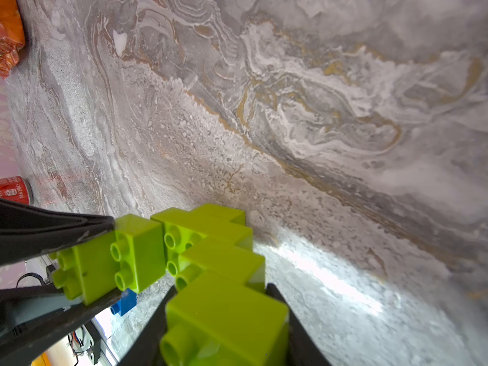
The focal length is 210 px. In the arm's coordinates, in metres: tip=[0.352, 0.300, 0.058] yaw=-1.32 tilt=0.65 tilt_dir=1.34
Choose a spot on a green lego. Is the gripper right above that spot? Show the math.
Green lego: at (137, 249)
Going straight down, the gripper lands at: (261, 251)
Offset right in the image ≈ -0.045 m
Offset up in the image ≈ 0.013 m
Image right, in the arm's axes = (cos(yaw), sin(yaw)) = (cos(-1.32), sin(-1.32)) = (0.248, -0.969)
Image up, in the arm's axes = (-sin(yaw), cos(yaw)) = (0.969, 0.248)
Move = offset right × image right + offset up × image up = -0.045 × (0.248, -0.969) + 0.013 × (0.969, 0.248) = (0.001, 0.047) m
Goal = tip + move = (0.352, 0.300) + (0.001, 0.047) = (0.353, 0.347) m
Length of the move = √(0.001² + 0.047²) = 0.047 m
Lined up (within 0.02 m)? 0.047 ≥ 0.02, so no
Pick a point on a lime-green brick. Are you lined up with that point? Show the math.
Lime-green brick: at (226, 323)
Going straight down, the gripper lands at: (261, 251)
Offset right in the image ≈ 0.020 m, after correcting for the viewing angle (in raw pixels, the point is left of the landing spot)
Offset up in the image ≈ 0.018 m, after correcting for the viewing angle (in raw pixels, the point is below the landing spot)
Image right, in the arm's axes = (cos(yaw), sin(yaw)) = (cos(-1.32), sin(-1.32)) = (0.248, -0.969)
Image up, in the arm's axes = (-sin(yaw), cos(yaw)) = (0.969, 0.248)
Move = offset right × image right + offset up × image up = 0.020 × (0.248, -0.969) + 0.018 × (0.969, 0.248) = (0.022, -0.015) m
Goal = tip + move = (0.352, 0.300) + (0.022, -0.015) = (0.374, 0.285) m
Length of the move = √(0.022² + (-0.015)²) = 0.027 m
Lined up (within 0.02 m)? 0.027 ≥ 0.02, so no
